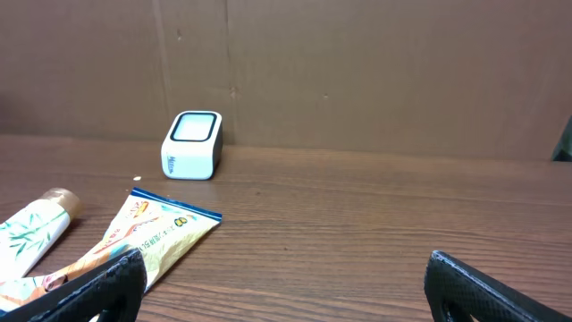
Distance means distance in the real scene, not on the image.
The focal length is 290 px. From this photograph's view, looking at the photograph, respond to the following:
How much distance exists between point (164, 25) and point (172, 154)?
0.272 meters

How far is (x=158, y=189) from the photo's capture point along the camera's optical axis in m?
0.481

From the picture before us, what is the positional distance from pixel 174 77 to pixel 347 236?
47.7 cm

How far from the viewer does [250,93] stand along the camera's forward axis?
61.0 centimetres

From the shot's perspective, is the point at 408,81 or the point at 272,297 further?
the point at 408,81

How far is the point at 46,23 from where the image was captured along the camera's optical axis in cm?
59.0

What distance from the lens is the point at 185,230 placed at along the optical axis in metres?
0.341

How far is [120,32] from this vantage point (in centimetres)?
58.3

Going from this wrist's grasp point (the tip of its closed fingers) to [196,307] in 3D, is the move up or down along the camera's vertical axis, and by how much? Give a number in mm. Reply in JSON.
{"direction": "down", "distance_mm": 110}

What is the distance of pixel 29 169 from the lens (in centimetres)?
53.8

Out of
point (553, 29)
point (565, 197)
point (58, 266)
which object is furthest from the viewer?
point (553, 29)

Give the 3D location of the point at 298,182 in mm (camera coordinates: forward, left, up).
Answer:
(507, -27, -39)

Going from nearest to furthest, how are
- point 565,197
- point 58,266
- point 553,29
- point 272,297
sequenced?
point 272,297 → point 58,266 → point 565,197 → point 553,29

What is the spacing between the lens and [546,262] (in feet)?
1.122

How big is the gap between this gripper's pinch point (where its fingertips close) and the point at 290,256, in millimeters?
266

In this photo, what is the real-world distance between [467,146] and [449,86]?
5.59 inches

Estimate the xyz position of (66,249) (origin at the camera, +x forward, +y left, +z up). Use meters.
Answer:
(0.352, 0.266, -0.111)

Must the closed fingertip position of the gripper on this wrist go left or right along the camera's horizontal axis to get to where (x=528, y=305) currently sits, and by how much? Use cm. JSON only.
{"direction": "right", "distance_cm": 5.2}

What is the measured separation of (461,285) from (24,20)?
83.9 centimetres

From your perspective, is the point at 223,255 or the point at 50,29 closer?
the point at 223,255

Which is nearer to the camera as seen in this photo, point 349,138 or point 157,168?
point 157,168

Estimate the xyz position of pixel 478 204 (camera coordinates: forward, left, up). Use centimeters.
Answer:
(45.0, -30.5, -7.0)

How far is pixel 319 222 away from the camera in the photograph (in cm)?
40.6

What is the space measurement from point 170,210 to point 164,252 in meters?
0.070

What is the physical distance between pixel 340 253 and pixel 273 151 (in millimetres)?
313

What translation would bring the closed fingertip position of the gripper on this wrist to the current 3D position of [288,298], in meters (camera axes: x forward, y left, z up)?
(0.200, -0.005, -0.106)

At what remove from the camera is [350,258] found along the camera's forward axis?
0.346 m
